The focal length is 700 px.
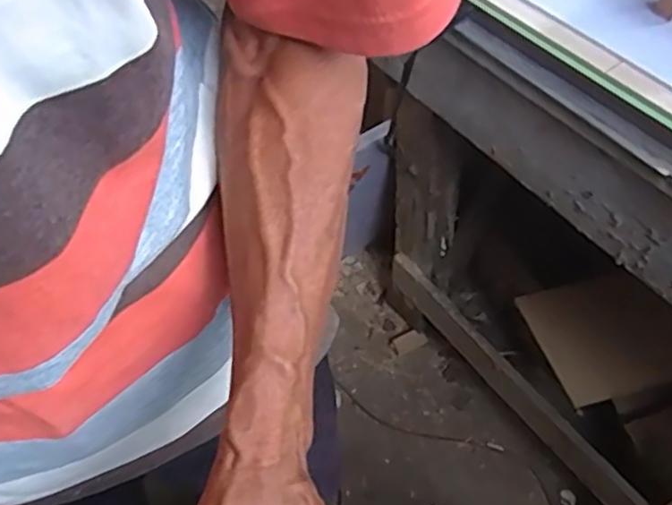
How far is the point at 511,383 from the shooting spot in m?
1.080

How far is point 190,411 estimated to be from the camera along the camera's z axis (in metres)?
0.441

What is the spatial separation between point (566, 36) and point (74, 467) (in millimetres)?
546

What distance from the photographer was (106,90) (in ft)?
0.735

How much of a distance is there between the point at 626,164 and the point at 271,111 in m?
0.416

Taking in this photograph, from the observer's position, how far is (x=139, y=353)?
1.179ft

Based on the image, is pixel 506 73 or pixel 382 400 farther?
pixel 382 400

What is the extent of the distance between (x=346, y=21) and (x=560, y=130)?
477 millimetres

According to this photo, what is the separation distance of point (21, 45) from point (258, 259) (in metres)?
0.155

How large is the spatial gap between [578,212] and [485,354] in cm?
42.3

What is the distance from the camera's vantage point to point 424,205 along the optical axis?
109.4 cm

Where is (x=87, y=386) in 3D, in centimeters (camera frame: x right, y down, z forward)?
(-12.5, 6.8, 34.9)

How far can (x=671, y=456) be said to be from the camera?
3.544 feet

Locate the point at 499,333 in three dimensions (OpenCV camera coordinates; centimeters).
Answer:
(31.6, 15.8, 132.6)

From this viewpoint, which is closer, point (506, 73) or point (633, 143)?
point (633, 143)

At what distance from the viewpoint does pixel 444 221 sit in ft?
3.660

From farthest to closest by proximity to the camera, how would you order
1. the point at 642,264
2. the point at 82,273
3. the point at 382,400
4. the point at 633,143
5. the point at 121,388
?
the point at 382,400
the point at 642,264
the point at 633,143
the point at 121,388
the point at 82,273

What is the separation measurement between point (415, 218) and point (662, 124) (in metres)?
0.557

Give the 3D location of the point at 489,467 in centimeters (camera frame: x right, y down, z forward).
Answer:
(26.0, 36.6, 114.7)

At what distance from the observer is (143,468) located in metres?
0.459

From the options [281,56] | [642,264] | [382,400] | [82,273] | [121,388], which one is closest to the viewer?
[82,273]

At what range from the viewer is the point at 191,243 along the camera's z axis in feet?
1.167
